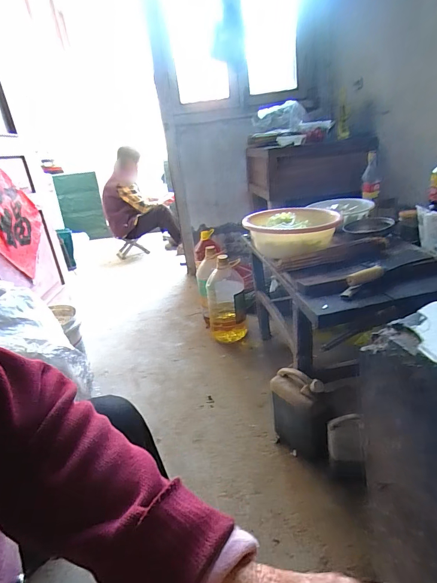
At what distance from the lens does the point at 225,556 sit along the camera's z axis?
0.20m

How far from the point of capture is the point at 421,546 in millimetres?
306

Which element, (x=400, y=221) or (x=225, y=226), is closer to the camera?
(x=400, y=221)

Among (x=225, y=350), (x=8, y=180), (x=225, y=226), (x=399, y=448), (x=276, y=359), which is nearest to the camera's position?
(x=399, y=448)

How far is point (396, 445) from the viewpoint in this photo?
12.49 inches

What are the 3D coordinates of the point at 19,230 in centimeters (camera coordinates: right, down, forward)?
(-104.3, -31.8, 182.1)

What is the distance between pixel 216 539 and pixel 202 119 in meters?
2.24

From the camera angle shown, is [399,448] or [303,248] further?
[303,248]

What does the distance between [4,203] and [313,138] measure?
5.126ft

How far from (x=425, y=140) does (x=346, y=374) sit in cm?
93.2

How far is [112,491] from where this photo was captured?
0.23m

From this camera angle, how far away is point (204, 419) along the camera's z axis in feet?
3.64

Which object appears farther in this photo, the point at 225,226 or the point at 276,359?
the point at 225,226

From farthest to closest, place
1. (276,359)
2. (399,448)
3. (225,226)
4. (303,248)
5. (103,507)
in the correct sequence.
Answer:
(225,226) > (276,359) > (303,248) > (399,448) > (103,507)

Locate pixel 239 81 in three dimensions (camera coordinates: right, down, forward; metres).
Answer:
(0.119, -1.211, 2.001)

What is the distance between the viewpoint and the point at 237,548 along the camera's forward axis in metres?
0.21

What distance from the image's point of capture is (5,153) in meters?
1.84

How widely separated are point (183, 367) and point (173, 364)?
5.9 centimetres

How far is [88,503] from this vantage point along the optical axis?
230 mm

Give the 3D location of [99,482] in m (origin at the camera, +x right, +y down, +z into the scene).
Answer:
(-0.081, 0.130, 0.237)

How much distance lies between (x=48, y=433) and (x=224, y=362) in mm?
1157

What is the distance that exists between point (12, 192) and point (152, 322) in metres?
1.01

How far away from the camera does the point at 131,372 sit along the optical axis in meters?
1.39
